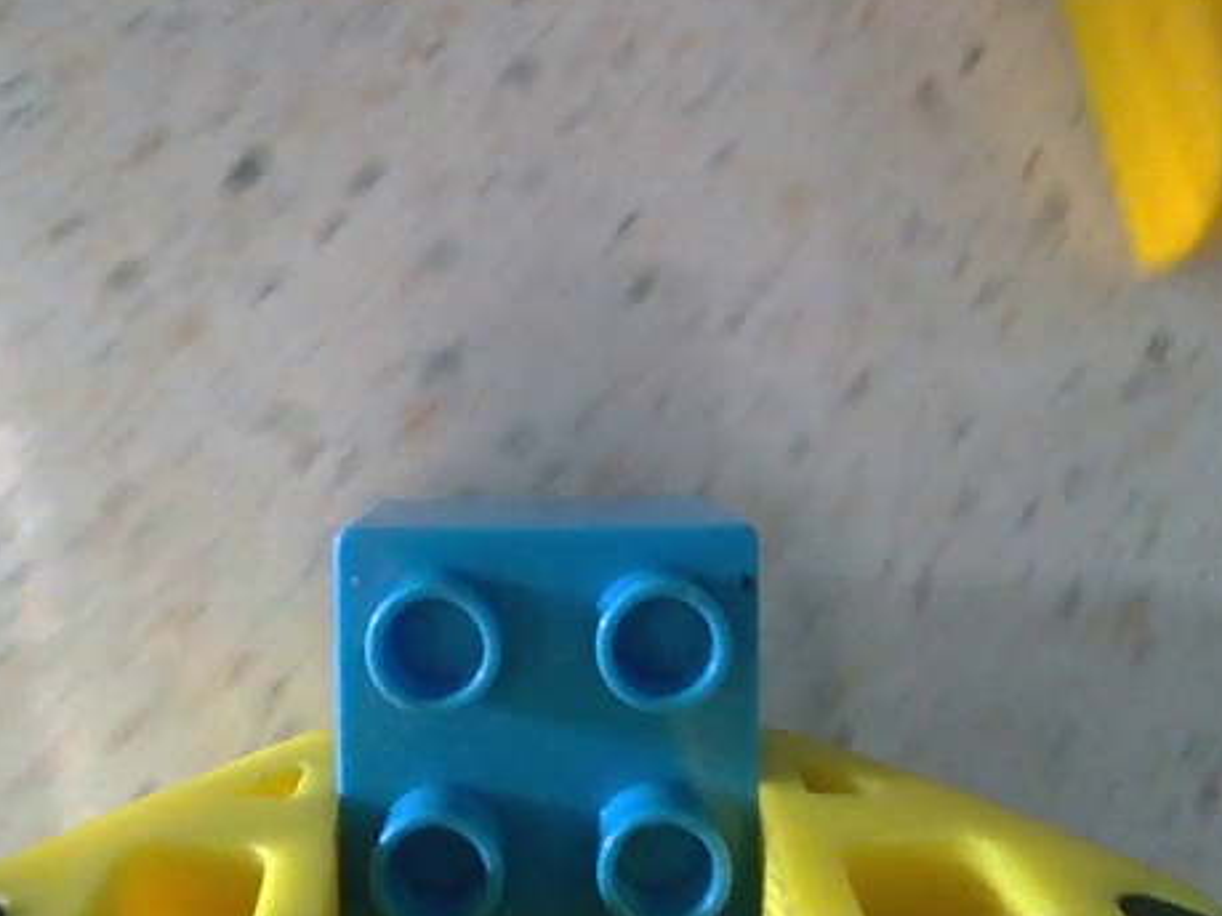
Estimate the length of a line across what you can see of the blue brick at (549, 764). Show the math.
Actual size ≈ 3.0 cm
Edges: (339, 764), (757, 764)
Size in pixels = 757 - 339 = 418 px
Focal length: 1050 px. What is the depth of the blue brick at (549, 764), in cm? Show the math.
Distance = focal length · actual size / size in pixels = 1050 · 3.0 / 418 = 7.5 cm
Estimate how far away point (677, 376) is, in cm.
10.3
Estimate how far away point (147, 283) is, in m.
0.103
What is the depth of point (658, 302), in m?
0.103
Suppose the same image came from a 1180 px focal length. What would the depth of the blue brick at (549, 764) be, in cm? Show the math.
Distance = focal length · actual size / size in pixels = 1180 · 3.0 / 418 = 8.5 cm
